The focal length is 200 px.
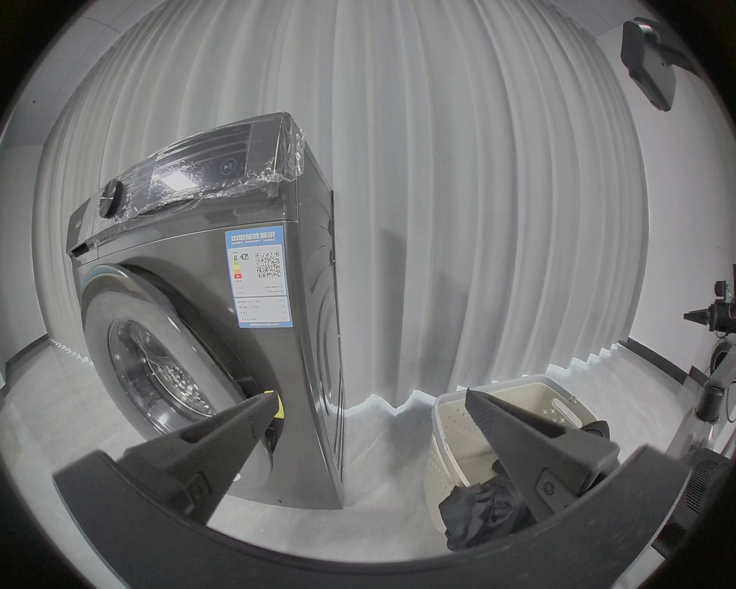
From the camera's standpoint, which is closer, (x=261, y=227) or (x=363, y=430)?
(x=261, y=227)

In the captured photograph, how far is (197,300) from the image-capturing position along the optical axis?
0.20 m

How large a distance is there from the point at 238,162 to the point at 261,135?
0.120ft

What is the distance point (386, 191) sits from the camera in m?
0.60

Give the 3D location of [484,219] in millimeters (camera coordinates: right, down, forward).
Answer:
(435, -278, 651)

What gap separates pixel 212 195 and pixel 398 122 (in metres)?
0.60

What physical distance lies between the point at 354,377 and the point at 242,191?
0.74m

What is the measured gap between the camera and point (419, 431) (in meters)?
0.68

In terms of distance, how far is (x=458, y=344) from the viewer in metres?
0.71

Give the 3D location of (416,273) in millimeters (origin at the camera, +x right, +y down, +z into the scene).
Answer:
(162, -67, 648)

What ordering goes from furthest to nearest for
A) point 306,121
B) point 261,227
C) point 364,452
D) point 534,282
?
point 534,282 > point 364,452 > point 306,121 > point 261,227

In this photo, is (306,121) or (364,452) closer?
(306,121)

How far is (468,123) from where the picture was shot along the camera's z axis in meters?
0.49

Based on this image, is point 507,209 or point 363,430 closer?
point 507,209

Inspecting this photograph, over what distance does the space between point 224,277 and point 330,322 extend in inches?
10.85

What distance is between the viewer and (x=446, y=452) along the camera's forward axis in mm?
287

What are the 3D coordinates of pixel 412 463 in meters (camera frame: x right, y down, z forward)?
(0.154, 0.579, 0.549)

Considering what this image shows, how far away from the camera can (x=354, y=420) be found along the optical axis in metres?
0.75

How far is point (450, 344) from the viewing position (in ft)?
2.39

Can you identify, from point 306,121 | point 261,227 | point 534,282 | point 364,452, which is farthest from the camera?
point 534,282

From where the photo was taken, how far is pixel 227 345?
8.51 inches

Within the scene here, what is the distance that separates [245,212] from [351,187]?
18.14 inches

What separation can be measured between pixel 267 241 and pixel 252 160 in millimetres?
85
